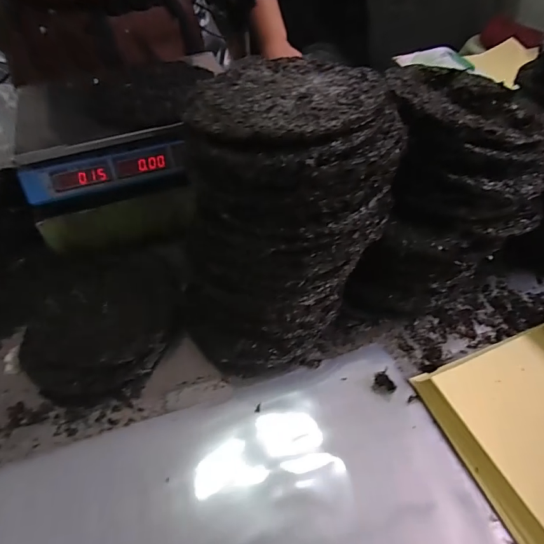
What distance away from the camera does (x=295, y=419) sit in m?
0.476

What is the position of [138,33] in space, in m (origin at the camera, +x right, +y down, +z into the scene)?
(-0.256, -0.456, 0.758)

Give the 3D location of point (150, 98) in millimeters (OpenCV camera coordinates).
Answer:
(-187, -268, 614)

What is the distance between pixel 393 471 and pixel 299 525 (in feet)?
0.385

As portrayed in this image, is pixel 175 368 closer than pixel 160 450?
No

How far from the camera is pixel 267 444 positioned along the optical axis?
455 millimetres

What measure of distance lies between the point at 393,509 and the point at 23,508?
15.02 inches

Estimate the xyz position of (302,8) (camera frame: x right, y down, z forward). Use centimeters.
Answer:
(18.8, -161.0, 242.3)

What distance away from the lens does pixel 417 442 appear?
0.459 meters

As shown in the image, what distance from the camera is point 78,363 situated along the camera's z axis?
0.518 m

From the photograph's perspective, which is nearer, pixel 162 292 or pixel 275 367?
pixel 275 367

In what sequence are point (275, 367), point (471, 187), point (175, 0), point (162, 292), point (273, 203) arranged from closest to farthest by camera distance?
point (273, 203)
point (471, 187)
point (275, 367)
point (162, 292)
point (175, 0)

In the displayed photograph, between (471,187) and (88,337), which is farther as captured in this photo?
(88,337)

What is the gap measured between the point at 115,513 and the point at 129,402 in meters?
0.123

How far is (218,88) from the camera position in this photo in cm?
41.8

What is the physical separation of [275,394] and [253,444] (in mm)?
66

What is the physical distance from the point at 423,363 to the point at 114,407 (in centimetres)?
40.2

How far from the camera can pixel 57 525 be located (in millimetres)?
397

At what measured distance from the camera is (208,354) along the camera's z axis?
1.804 feet

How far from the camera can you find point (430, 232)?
1.516ft

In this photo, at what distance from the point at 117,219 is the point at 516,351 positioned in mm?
614

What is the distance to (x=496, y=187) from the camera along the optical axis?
0.422 meters

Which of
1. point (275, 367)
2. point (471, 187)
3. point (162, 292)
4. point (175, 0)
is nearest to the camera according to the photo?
point (471, 187)
